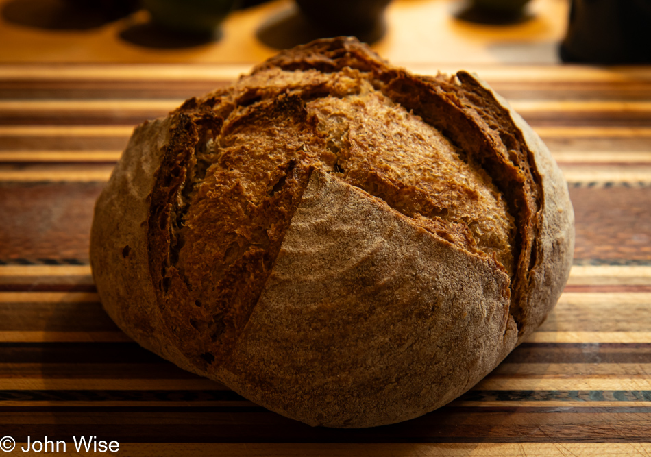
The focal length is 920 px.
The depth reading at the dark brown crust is 40.4 cm.
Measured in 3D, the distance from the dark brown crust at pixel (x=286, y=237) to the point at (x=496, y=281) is 9.7 cm.
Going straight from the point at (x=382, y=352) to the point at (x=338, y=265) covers 4.2 cm.
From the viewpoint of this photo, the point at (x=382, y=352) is 39.9 cm away.
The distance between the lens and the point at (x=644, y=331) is 48.3 cm.
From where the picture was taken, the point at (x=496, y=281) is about 41.7 cm away.
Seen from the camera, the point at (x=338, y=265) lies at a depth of 39.9 cm.
